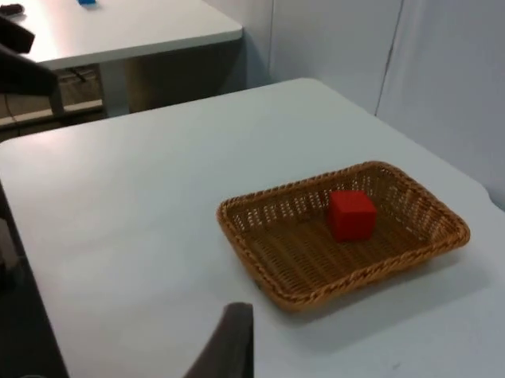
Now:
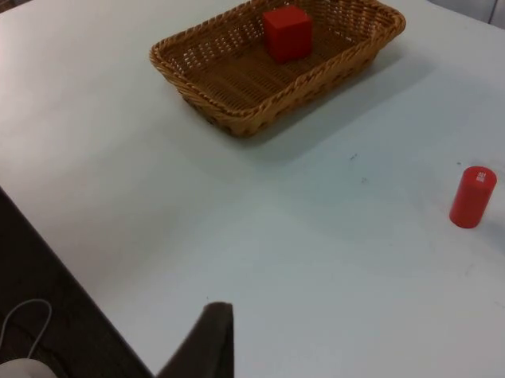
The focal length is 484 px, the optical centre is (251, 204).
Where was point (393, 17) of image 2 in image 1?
[458, 226]
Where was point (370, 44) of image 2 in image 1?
[432, 251]
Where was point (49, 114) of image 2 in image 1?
[110, 240]
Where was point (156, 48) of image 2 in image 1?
[224, 205]
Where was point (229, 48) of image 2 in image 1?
[291, 214]
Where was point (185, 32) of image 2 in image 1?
[255, 194]
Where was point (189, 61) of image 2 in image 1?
[252, 220]
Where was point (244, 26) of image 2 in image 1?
[311, 196]
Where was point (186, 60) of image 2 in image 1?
[249, 218]
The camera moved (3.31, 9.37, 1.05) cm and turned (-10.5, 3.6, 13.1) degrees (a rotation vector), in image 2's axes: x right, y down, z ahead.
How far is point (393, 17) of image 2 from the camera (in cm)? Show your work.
Match in image 1: (458, 226)
Lens distortion: small
Without the rotation = (458, 226) rotated by (10.5, -3.6, -13.1) degrees = (416, 94)
Disparity in y = 94 - 17 = 77 px
Pixels from centre = 94 - 204 = -110 px
Depth = (focal length · move down - pixels from centre · move ahead) / disparity = (484 · 9.37 - (-110) · 1.05) / 77 = (4535.08 - (-115.5)) / 77 = 4650.58 / 77 = 60.4 cm
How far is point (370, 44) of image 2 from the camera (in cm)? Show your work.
Match in image 1: (432, 251)
Lens distortion: small
Without the rotation = (432, 251) rotated by (10.5, -3.6, -13.1) degrees = (395, 124)
Disparity in y = 124 - 44 = 80 px
Pixels from centre = 124 - 204 = -80 px
Depth = (focal length · move down - pixels from centre · move ahead) / disparity = (484 · 9.37 - (-80) · 1.05) / 80 = (4535.08 - (-84)) / 80 = 4619.08 / 80 = 57.7 cm
